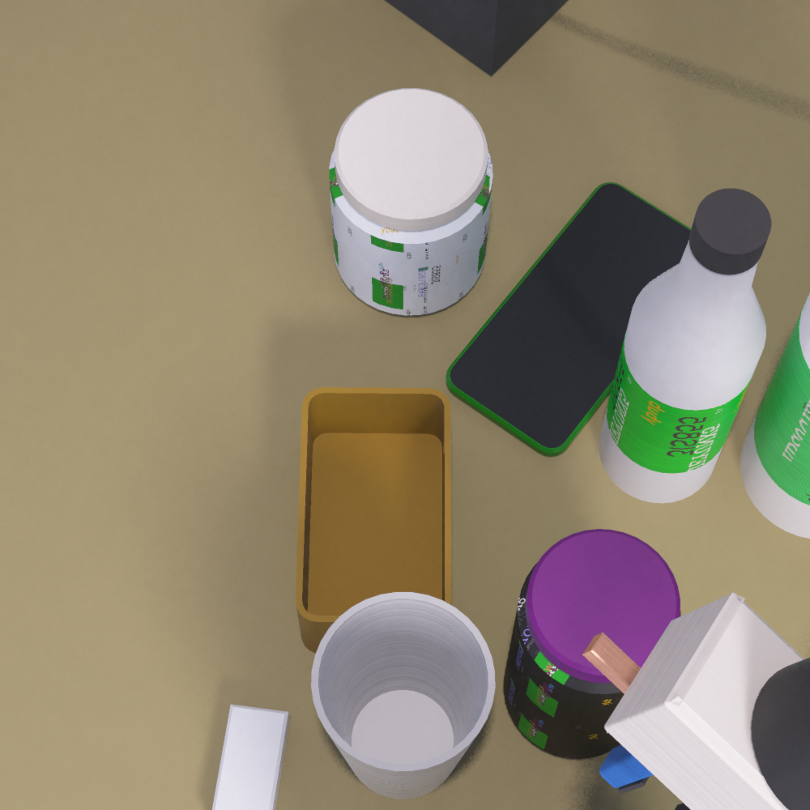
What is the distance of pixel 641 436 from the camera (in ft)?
2.820

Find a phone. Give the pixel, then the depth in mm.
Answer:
[567, 321], 955 mm

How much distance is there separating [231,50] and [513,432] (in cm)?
28.1

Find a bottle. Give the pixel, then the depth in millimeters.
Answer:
(688, 355), 784 millimeters

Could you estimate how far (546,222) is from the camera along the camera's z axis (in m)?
0.989

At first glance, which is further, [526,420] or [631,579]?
[526,420]

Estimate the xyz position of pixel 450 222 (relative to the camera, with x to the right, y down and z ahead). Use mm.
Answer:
(22, -88, 889)

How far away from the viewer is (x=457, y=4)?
993 millimetres

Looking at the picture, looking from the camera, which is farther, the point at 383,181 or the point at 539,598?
the point at 383,181

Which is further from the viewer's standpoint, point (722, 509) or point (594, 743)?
point (722, 509)

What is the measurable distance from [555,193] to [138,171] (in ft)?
0.746

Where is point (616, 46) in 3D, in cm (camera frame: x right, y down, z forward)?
(11.9, -20.2, 103.6)

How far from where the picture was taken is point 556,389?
939 millimetres

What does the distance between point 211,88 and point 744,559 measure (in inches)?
15.39

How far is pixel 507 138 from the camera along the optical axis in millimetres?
1010

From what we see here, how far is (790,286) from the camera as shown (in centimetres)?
97.3

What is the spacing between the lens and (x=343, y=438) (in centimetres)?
93.3

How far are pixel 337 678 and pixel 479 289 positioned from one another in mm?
251

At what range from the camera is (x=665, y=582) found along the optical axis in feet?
2.485
